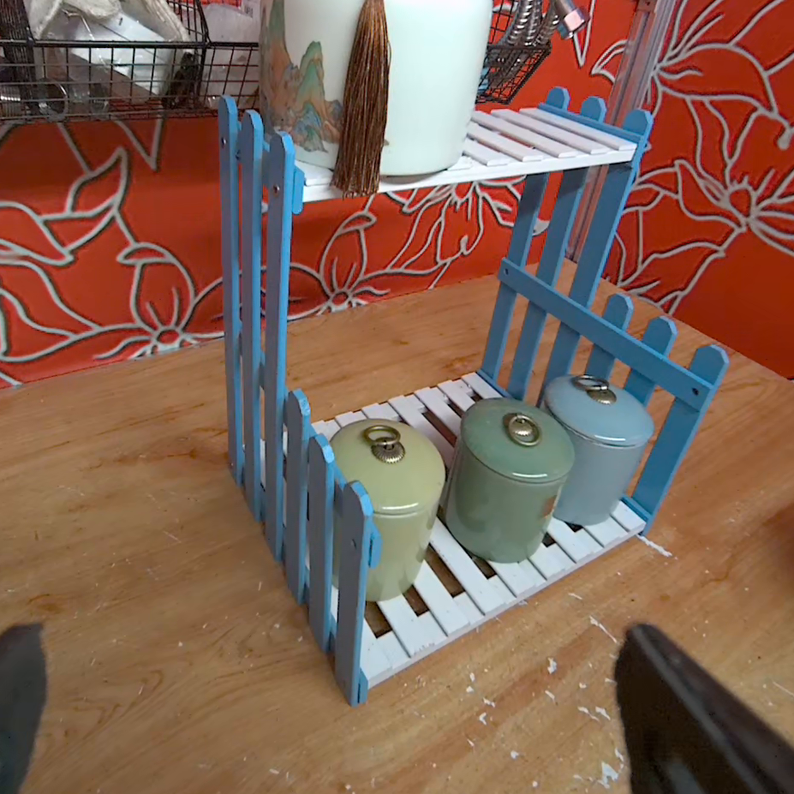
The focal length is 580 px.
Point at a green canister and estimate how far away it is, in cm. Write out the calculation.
Pixel: (511, 467)
Opposite edges: (493, 561), (525, 403)
Apparent size = sqrt((525 - 493)^2 + (561 - 403)^2) = 161 px
Real size ≈ 11.1 cm
Depth = focal length * real size / apparent size = 580 * 11.1 / 161 = 40.0 cm
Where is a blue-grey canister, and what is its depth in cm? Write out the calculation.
Pixel: (608, 424)
Opposite edges: (594, 377), (609, 517)
Apparent size = sqrt((609 - 594)^2 + (517 - 377)^2) = 141 px
Real size ≈ 10.4 cm
Depth = focal length * real size / apparent size = 580 * 10.4 / 141 = 42.8 cm
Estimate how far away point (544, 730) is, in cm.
35.0
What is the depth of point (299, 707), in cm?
35.1
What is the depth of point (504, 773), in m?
0.331
